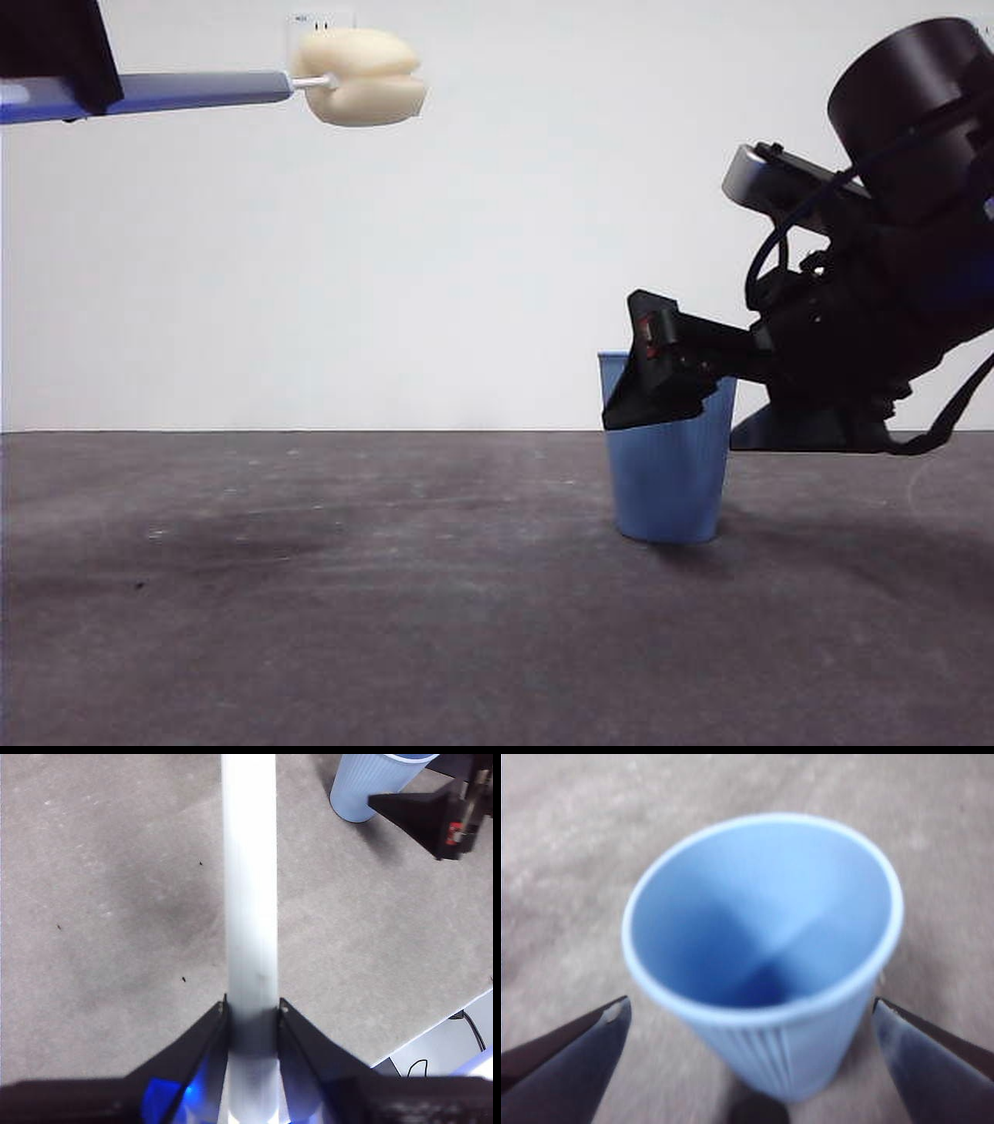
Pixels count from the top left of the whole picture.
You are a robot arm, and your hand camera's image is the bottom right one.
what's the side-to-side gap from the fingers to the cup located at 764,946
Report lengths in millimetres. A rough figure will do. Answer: right 5
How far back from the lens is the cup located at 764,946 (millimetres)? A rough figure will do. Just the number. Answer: 162
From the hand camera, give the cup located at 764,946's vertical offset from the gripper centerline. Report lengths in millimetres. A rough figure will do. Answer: up 10
